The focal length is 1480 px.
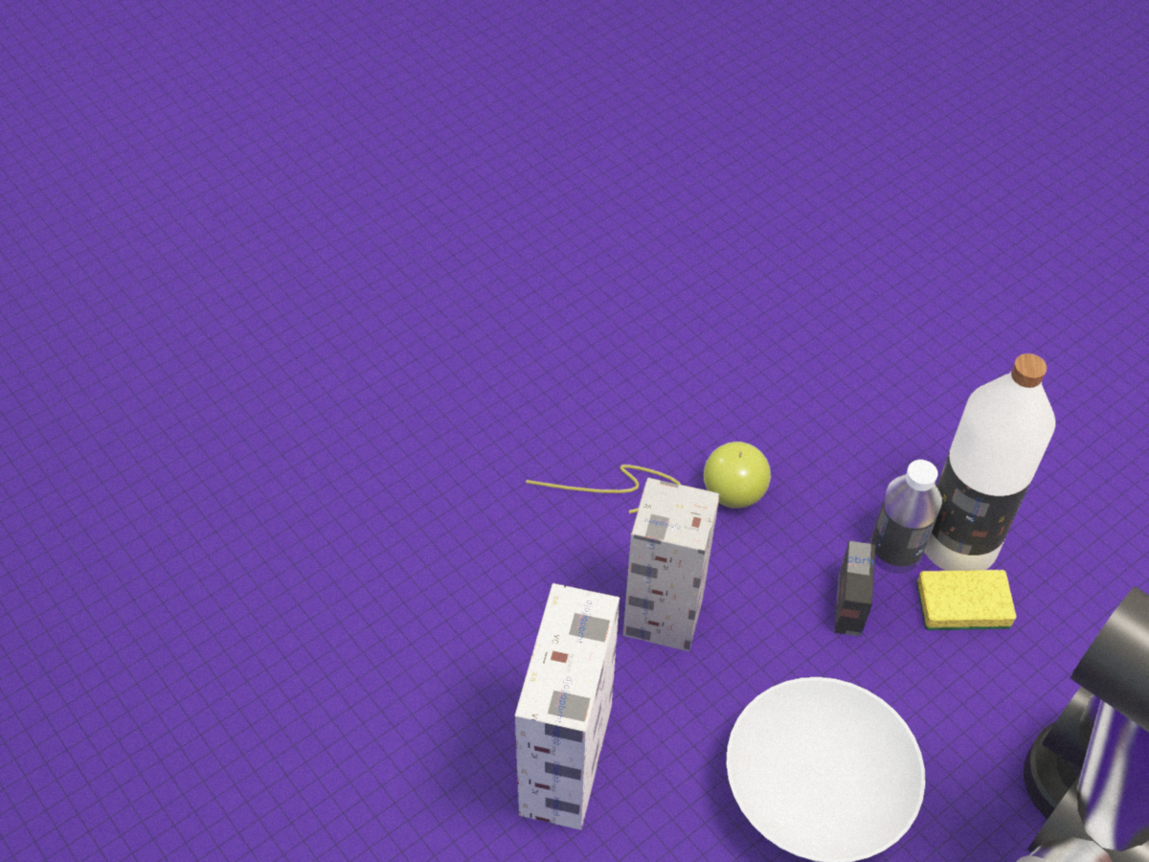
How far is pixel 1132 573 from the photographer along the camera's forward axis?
1.646m

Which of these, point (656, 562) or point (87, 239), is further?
point (87, 239)

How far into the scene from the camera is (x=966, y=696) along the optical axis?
1552mm

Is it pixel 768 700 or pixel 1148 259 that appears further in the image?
pixel 1148 259

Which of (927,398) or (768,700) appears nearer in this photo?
(768,700)

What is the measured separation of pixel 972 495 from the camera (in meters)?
1.530

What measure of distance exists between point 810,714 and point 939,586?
21.7 cm

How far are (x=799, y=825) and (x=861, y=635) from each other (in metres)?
0.230

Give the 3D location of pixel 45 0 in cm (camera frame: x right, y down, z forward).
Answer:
(-79.5, -64.7, 222.8)

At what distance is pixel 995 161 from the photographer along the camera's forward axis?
2043mm

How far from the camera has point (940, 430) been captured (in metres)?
1.762

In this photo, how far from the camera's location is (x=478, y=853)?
56.82 inches

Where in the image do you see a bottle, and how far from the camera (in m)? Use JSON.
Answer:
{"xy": [991, 466], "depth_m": 1.484}

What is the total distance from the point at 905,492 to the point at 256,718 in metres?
0.713

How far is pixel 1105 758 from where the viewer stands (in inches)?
45.90

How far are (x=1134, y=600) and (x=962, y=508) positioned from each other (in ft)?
1.424

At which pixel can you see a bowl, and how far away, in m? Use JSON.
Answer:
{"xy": [825, 770], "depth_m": 1.496}

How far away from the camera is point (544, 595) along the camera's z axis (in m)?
1.619

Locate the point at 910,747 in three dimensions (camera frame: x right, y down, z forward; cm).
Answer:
(33.0, 31.1, 145.8)
